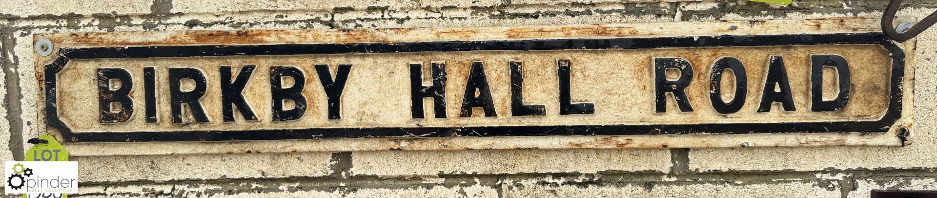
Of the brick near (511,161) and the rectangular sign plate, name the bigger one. the rectangular sign plate
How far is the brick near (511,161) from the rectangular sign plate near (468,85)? 12.8 cm
